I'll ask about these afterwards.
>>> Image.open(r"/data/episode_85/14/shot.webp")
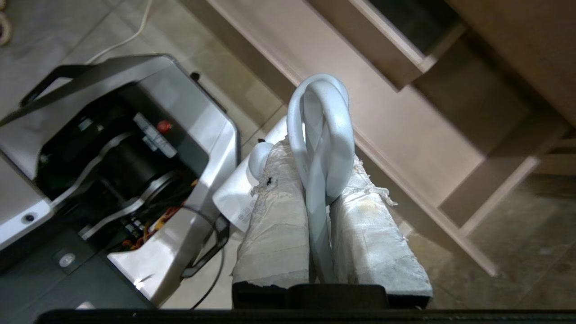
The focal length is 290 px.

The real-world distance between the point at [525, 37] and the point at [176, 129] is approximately 25.0 in.
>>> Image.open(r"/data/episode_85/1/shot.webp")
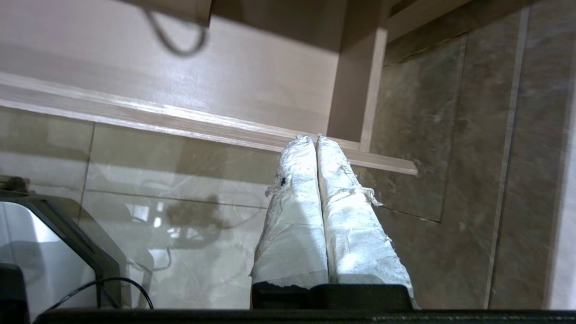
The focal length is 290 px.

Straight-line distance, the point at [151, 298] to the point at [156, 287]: 1.6 in.
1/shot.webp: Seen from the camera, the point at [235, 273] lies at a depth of 28.3 in.
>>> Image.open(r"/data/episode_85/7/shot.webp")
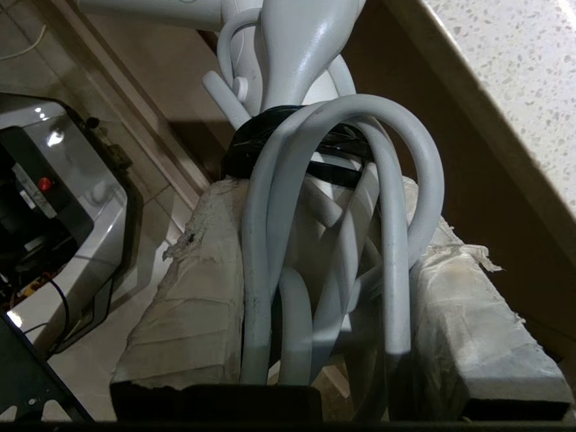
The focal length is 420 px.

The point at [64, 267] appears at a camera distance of 32.1 in.
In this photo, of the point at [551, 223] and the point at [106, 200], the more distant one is the point at [106, 200].
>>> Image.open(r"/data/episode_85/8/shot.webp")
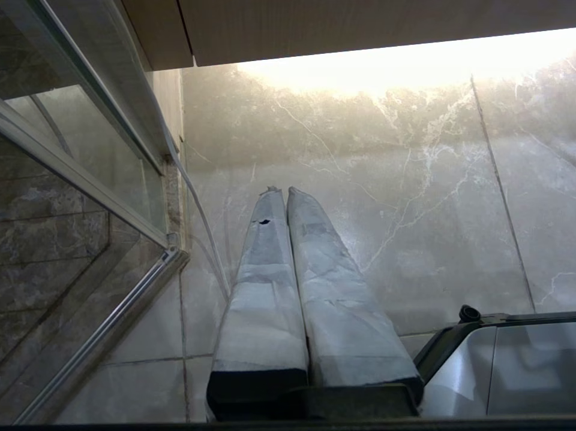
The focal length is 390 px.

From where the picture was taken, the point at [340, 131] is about 22.8 in away.
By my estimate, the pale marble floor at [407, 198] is 22.0 in from the camera.
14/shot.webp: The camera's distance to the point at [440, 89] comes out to 23.9 in.
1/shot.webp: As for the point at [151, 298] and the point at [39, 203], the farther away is the point at [151, 298].
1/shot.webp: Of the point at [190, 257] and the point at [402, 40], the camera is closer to the point at [402, 40].
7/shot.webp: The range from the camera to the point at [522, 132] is 10.9 in.
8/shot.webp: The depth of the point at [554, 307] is 21.2 in.
